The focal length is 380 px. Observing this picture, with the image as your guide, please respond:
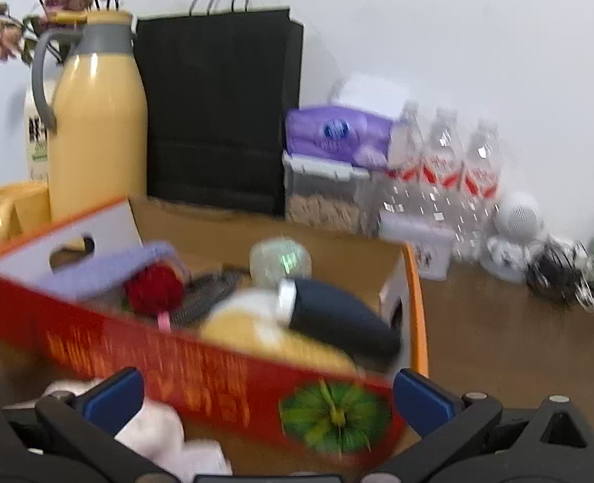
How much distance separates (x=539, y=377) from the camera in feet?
0.98

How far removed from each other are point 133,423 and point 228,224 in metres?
0.26

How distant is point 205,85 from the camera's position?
19.92 inches

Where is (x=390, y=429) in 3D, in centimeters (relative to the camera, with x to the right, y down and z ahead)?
(5.1, 9.7, 18.0)

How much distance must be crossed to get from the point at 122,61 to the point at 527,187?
0.63m

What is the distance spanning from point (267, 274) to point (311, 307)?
119 mm

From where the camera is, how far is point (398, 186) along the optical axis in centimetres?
55.4

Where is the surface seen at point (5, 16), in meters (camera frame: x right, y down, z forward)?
(-0.523, -0.442, 0.465)

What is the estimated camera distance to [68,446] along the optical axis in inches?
2.32

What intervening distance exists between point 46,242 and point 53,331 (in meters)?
0.13

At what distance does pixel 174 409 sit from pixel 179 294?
113mm

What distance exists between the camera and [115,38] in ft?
1.30

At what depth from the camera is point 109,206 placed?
401 mm

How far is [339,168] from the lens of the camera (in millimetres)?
460

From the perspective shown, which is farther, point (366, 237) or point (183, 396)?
point (366, 237)

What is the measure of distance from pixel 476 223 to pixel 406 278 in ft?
0.99

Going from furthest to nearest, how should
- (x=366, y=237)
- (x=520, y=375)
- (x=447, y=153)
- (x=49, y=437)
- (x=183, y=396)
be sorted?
(x=447, y=153) > (x=366, y=237) > (x=520, y=375) > (x=183, y=396) > (x=49, y=437)

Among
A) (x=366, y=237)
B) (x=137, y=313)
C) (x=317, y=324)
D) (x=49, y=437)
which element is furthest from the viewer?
(x=366, y=237)

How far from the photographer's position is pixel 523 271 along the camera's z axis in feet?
1.80

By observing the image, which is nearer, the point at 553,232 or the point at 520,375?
the point at 520,375

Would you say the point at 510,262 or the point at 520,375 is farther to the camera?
the point at 510,262

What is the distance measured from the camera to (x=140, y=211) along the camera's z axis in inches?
17.18

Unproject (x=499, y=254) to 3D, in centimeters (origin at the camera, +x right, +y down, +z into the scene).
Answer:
(32.4, 1.4, 55.2)
